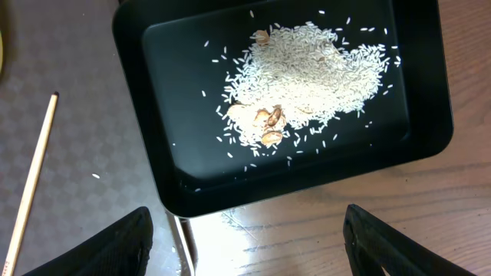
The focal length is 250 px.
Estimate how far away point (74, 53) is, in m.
0.230
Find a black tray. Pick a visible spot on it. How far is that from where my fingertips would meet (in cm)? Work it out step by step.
Where the fingertips would meet: at (242, 228), depth ≈ 9.5 cm
Black tray: at (205, 185), depth ≈ 25.2 cm
Ahead = object depth - fingertip depth = 25.2 - 9.5 = 15.7 cm
Right of the fingertips ≈ -3.8 cm
Down from the fingertips ≈ 1.4 cm
Straight-line distance = √(ahead² + right² + down²) = √(15.7² + (-3.8)² + 1.4²) = 16.2 cm
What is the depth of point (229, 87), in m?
0.243
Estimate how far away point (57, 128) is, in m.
0.235
